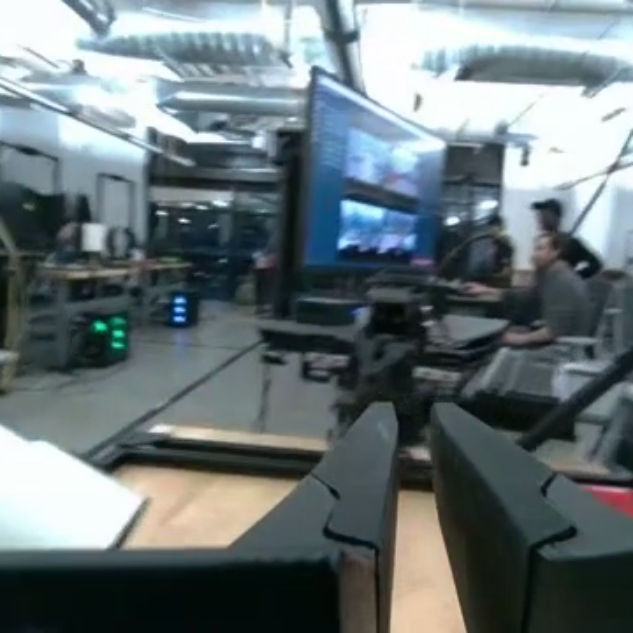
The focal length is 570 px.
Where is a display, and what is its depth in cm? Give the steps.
Pixel: (375, 155)
Edge pixels: (367, 267), (379, 103)
Size in the image = √((379 − 367)² + (267 − 103)²) = 164 px
Actual size ≈ 38.2 cm
Distance from the camera = focal length × actual size ÷ size in the image = 570 × 38.2 ÷ 164 = 132.8 cm
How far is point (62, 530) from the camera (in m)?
0.381
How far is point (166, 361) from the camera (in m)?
4.500
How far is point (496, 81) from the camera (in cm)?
479.3
